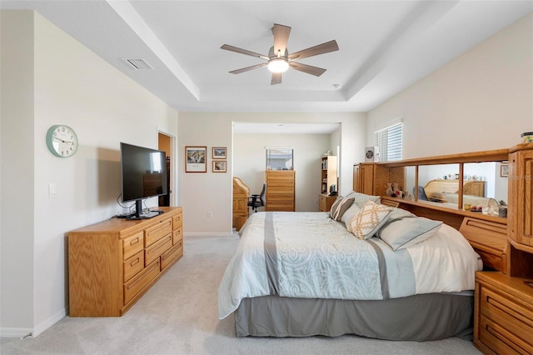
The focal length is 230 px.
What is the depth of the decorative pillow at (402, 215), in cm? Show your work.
Edges: (386, 222), (415, 216)
Actual span ≈ 27.9 cm
Span in pixels = √((415 − 386)² + (222 − 216)²) = 30 px
Depth = focal length × actual span / span in pixels = 230 × 27.9 / 30 = 213.9 cm
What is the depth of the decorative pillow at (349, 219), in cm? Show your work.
Edges: (357, 204), (346, 229)
Actual span ≈ 31.2 cm
Span in pixels = √((357 − 346)² + (229 − 204)²) = 27 px
Depth = focal length × actual span / span in pixels = 230 × 31.2 / 27 = 265.8 cm
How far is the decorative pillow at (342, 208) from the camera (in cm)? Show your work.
Edges: (351, 197), (334, 220)
Actual span ≈ 36.4 cm
Span in pixels = √((351 − 334)² + (220 − 197)²) = 29 px
Depth = focal length × actual span / span in pixels = 230 × 36.4 / 29 = 288.7 cm
